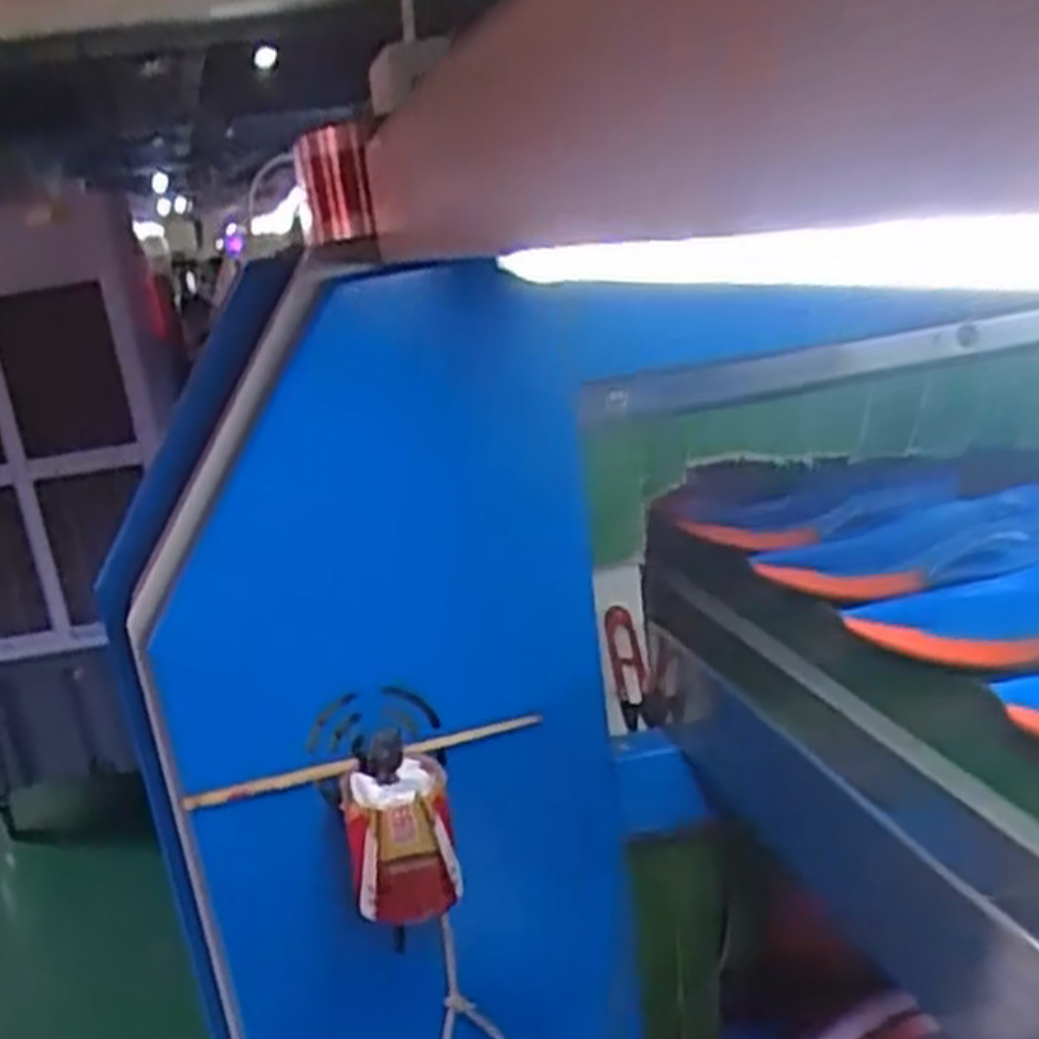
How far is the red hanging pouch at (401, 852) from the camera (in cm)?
73.7
